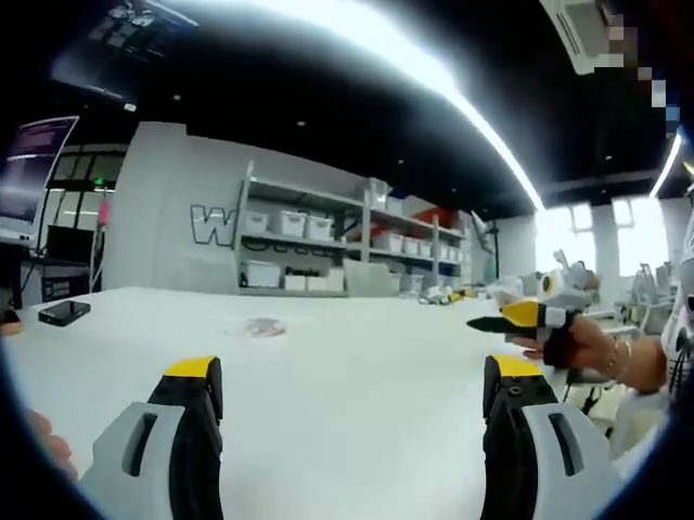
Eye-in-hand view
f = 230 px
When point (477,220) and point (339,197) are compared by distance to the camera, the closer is point (477,220).
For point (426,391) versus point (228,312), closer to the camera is point (426,391).
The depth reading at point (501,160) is 2.99 m.
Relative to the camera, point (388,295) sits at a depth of 1.75 m.
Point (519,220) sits 4.43 m from the camera.
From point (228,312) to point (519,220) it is 5.99 m.
